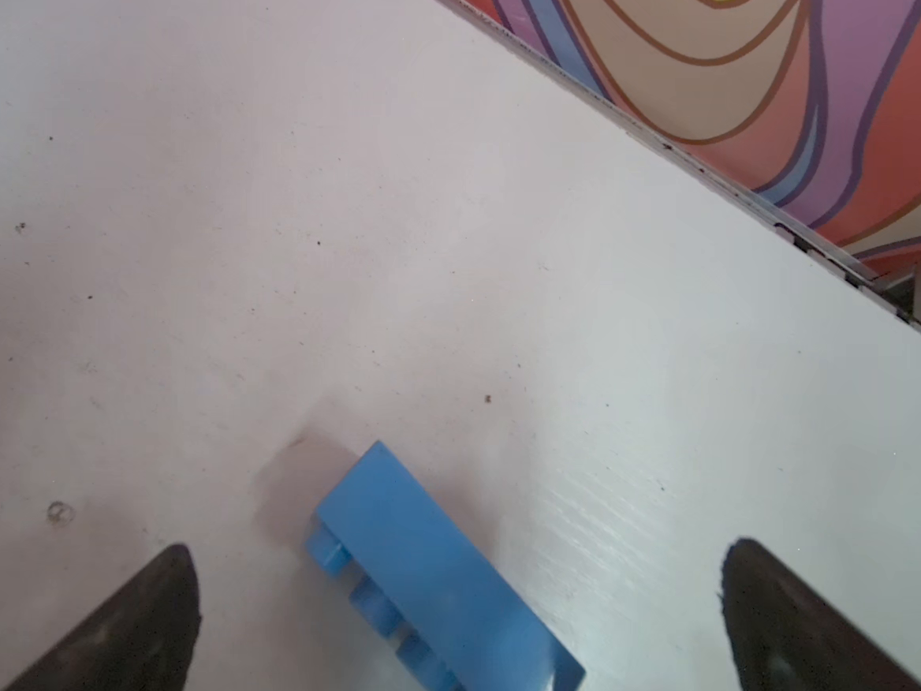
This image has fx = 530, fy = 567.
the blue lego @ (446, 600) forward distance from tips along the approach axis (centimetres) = 0.9
